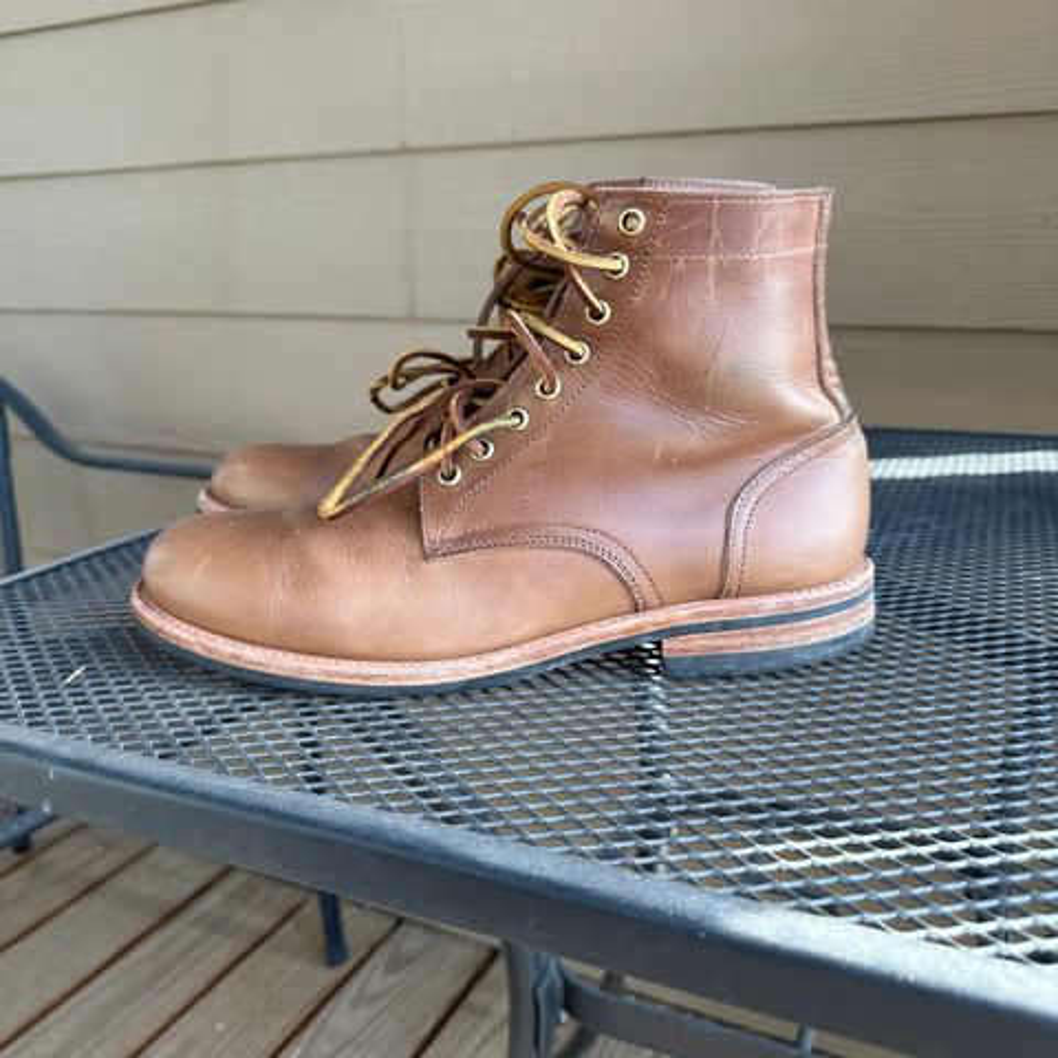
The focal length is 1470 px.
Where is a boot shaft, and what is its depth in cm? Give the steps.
Pixel: (673, 397)
Edge pixels: (571, 547), (814, 190)
Size in pixels = √((814 - 571)² + (547 - 190)²) = 432 px
Actual size ≈ 17.5 cm
Distance = focal length · actual size / size in pixels = 1470 · 17.5 / 432 = 59.5 cm
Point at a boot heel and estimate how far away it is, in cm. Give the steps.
Pixel: (770, 642)
Edge pixels: (664, 664), (873, 622)
Size in pixels = √((873 - 664)² + (664 - 622)²) = 213 px
Actual size ≈ 8.8 cm
Distance = focal length · actual size / size in pixels = 1470 · 8.8 / 213 = 60.7 cm
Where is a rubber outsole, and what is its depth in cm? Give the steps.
Pixel: (682, 644)
Edge pixels: (159, 644), (867, 624)
Size in pixels = √((867 - 159)² + (644 - 624)²) = 708 px
Actual size ≈ 29.1 cm
Distance = focal length · actual size / size in pixels = 1470 · 29.1 / 708 = 60.4 cm
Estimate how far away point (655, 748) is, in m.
0.550
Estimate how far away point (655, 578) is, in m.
0.607
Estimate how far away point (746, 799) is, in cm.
51.5
